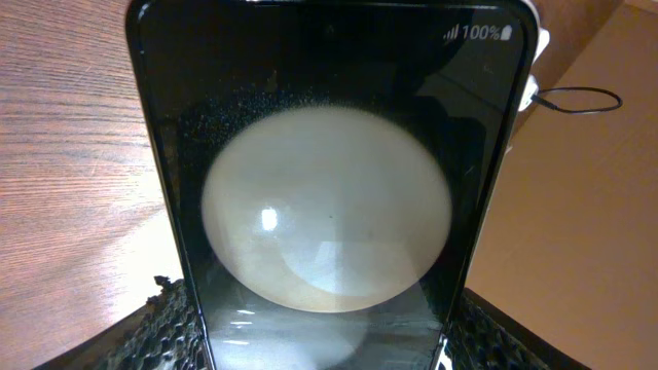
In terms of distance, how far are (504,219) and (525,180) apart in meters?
0.108

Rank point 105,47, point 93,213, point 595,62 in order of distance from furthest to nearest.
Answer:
point 595,62 > point 93,213 > point 105,47

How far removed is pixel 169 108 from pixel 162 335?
52 millimetres

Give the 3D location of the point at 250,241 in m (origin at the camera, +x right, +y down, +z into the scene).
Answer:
(-0.019, 0.013, 0.080)

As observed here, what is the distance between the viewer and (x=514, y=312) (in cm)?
80.4

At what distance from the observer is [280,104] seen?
2.63 inches

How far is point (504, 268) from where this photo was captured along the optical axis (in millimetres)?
824

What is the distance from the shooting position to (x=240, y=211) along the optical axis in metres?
0.077

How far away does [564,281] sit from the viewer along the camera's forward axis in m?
0.740

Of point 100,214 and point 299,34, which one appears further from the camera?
point 100,214

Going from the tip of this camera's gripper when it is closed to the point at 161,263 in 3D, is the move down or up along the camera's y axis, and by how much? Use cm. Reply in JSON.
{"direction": "down", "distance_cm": 3.2}

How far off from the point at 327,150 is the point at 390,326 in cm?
5.5

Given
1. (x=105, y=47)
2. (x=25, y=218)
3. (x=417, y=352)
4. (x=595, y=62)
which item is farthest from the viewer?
(x=595, y=62)

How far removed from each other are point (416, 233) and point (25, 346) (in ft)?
1.021

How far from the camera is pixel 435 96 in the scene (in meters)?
0.066

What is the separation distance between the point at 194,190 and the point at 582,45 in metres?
0.891

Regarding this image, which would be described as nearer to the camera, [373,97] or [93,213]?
[373,97]

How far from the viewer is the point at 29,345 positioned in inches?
9.58

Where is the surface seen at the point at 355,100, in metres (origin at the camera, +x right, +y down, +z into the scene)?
(0.005, -0.017, 0.067)

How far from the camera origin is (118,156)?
7.62 inches

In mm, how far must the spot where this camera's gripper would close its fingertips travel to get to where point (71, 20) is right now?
158

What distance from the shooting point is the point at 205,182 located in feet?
0.242

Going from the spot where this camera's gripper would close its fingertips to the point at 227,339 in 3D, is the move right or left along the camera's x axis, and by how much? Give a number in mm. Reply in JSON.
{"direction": "left", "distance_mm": 29}

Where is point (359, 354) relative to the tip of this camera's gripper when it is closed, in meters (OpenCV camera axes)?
(0.010, 0.016, 0.003)

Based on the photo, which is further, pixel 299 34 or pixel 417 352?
pixel 417 352

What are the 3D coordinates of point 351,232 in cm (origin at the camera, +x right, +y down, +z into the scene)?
(0.5, 1.1, 7.9)

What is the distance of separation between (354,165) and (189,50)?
3.9 centimetres
